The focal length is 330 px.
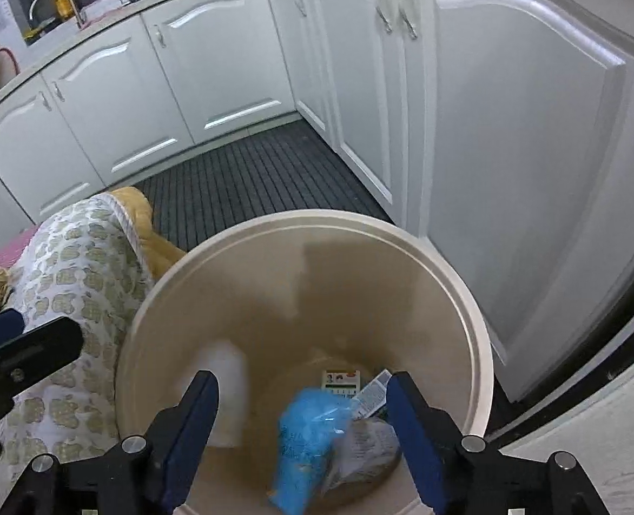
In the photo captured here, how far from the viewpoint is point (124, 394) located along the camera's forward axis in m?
0.187

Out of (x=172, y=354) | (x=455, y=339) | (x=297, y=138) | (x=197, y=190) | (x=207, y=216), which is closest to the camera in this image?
(x=455, y=339)

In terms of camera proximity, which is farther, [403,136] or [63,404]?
[403,136]

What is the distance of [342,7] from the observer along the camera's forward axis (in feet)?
1.835

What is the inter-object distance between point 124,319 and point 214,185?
1029 mm

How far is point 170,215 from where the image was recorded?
43.99 inches

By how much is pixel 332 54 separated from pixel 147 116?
0.837 meters

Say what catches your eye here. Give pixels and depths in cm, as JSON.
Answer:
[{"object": "blue snack bag", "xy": [305, 448], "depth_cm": 29.6}, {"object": "white foam block", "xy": [227, 400], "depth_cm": 34.0}, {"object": "small cartons", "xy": [341, 381], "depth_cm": 40.9}]

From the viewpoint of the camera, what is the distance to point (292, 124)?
139.0 centimetres

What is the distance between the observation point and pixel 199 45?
3.403ft

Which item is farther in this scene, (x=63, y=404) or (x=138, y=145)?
(x=138, y=145)

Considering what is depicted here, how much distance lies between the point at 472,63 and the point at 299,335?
40.5cm

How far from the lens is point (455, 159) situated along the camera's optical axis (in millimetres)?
468

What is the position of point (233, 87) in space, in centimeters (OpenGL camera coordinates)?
(-33.0, 71.1, -122.0)

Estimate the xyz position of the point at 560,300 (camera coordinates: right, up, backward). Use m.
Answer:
(0.300, -0.043, -0.328)

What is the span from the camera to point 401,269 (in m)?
0.268

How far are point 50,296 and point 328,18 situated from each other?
79.4cm

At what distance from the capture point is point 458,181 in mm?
482
